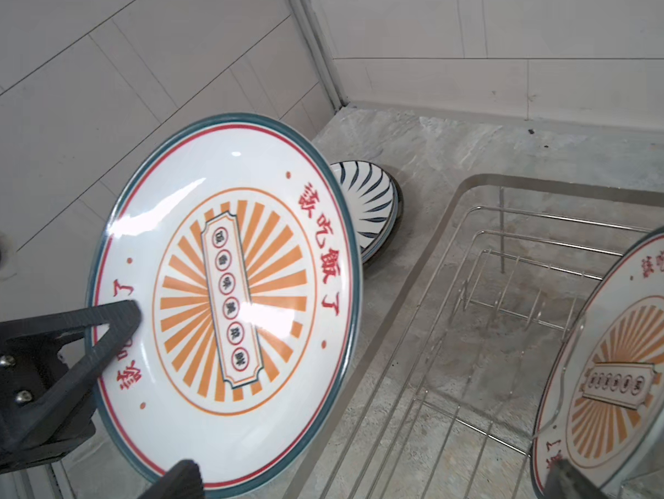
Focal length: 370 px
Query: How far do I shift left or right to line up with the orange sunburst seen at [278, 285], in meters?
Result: left: 0.046 m
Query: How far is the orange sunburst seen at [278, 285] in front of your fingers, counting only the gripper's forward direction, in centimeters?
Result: 10.2 cm
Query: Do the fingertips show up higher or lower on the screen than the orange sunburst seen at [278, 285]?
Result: lower
